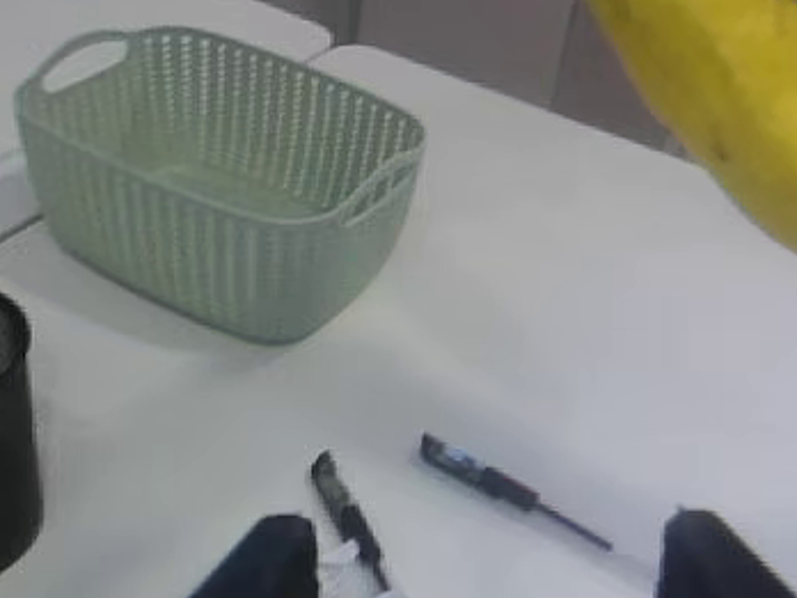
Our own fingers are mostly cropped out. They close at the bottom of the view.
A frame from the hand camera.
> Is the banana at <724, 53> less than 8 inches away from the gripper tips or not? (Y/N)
N
